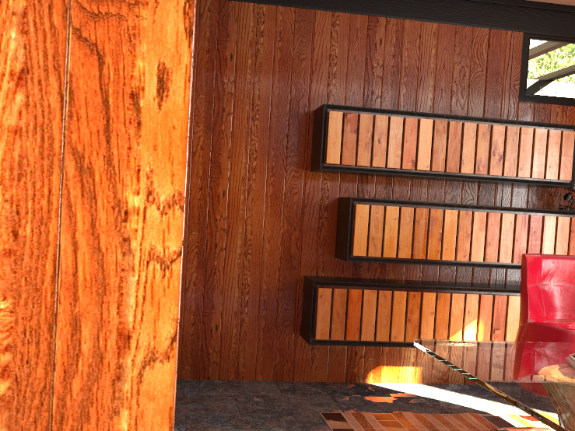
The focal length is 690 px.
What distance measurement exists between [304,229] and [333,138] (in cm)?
65

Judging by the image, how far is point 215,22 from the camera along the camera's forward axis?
14.1ft

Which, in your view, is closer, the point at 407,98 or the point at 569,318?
the point at 569,318

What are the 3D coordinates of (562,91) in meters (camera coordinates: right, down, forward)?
(1.87, -0.84, 4.71)

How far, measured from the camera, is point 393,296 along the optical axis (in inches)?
165

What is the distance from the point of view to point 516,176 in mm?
4332

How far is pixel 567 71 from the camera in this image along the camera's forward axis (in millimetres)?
4711

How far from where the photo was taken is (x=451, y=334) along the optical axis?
168 inches

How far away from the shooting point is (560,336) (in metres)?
2.99

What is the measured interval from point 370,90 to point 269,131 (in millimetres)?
710

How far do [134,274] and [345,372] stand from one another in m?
3.77

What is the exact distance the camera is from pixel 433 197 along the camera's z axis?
14.9ft

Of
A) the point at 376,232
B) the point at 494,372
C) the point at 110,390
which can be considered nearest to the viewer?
the point at 110,390

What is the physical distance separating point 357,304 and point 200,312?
99cm

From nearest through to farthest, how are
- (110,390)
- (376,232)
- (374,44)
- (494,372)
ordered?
(110,390), (494,372), (376,232), (374,44)

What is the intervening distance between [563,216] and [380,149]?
1.28 metres

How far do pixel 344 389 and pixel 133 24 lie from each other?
372 cm

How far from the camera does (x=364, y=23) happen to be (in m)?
4.46

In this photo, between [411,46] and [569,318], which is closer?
[569,318]

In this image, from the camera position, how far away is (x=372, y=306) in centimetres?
417

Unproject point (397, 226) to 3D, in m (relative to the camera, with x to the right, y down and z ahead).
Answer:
(0.68, 0.07, 4.22)

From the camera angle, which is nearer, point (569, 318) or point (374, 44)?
point (569, 318)

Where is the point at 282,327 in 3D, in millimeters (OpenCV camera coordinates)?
(-30, 722, 4406)
